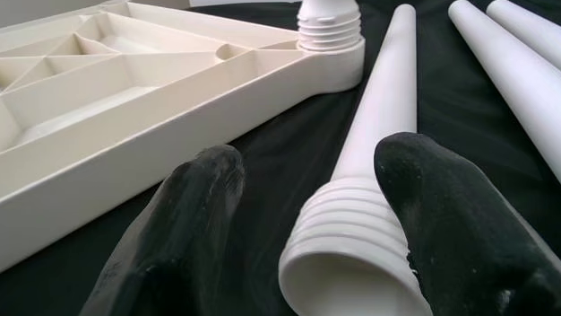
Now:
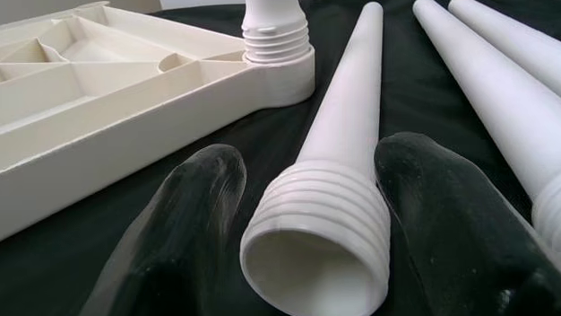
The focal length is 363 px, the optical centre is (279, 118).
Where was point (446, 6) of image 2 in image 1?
[484, 10]
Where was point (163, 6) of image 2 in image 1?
[191, 3]
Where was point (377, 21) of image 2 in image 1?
[412, 22]
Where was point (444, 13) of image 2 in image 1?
[482, 17]
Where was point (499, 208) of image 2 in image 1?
on the gripper
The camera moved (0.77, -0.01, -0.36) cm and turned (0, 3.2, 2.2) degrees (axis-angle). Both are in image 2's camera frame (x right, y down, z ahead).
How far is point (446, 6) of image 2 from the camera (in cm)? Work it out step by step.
Match in image 1: (484, 10)
Lens distortion: small
Without the rotation = (484, 10) rotated by (0, -3.2, -2.2) degrees = (454, 6)
Shift in x = 454 - 446 = 8 px, too small to triangulate
Depth ~ 46.2 cm
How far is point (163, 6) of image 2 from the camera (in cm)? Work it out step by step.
Match in image 1: (191, 3)
Lens distortion: small
Without the rotation = (191, 3) rotated by (0, -3.2, -2.2) degrees = (165, 5)
Shift in x = 165 - 163 = 2 px, too small to triangulate
Depth ~ 67.3 cm
